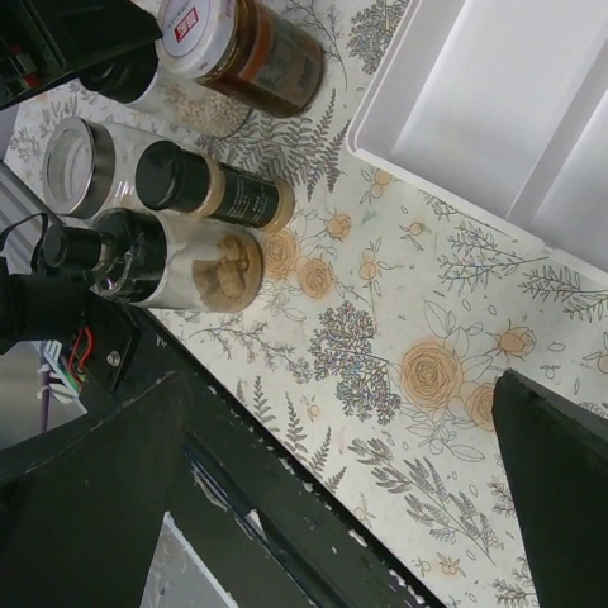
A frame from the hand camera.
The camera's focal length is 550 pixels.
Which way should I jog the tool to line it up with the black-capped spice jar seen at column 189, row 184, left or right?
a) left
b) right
a
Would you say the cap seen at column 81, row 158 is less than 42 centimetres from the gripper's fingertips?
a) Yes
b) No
a
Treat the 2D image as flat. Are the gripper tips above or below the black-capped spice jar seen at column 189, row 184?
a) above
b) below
b
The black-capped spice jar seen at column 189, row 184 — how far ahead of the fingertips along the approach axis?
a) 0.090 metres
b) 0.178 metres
b
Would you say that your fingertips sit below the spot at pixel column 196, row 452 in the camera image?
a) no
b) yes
a
